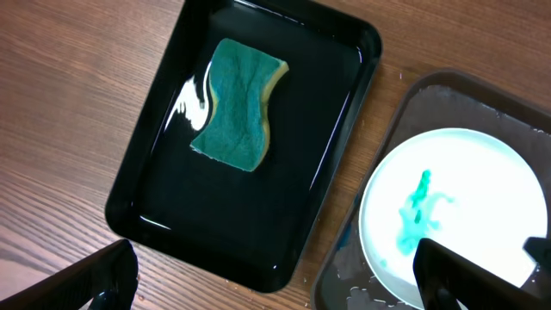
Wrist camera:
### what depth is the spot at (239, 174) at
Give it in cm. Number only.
29.4

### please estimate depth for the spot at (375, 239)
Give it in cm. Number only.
28.9

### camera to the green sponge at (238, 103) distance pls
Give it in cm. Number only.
26.3

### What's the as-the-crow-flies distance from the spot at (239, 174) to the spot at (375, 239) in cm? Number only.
15.7

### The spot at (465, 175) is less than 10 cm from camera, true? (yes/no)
no

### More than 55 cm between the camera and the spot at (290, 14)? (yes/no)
no

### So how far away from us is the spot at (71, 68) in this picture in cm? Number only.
29.7

